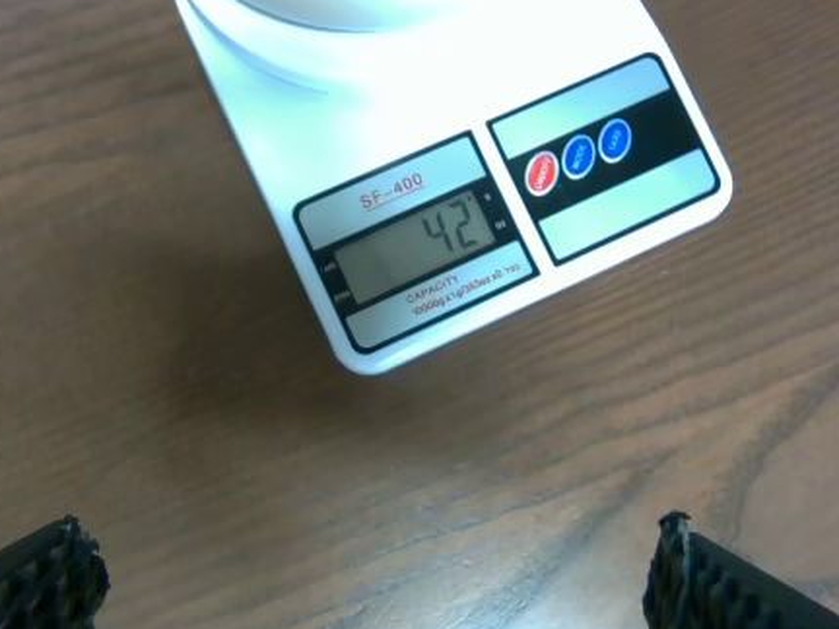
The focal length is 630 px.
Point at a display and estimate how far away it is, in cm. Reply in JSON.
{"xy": [437, 235], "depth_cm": 21.2}
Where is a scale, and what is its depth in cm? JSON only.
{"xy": [472, 131], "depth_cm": 21.6}
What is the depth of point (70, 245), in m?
0.23
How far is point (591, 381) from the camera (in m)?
0.22
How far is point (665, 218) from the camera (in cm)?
21.6
